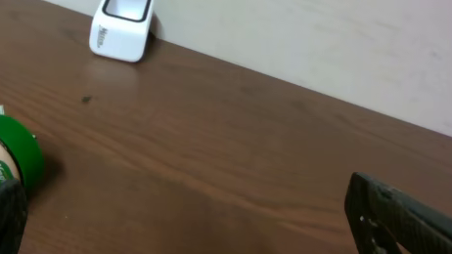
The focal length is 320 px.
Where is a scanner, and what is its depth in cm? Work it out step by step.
Position in the image: (122, 24)
Edges: (93, 17), (150, 30)
Span in pixels = sqrt((150 - 93)**2 + (30 - 17)**2) = 58 px
True span ~ 8.5 cm
Distance from the camera = focal length * true span / span in pixels = 320 * 8.5 / 58 = 46.9 cm
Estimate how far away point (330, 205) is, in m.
0.345
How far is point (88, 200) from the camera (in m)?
0.278
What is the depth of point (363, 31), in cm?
52.8
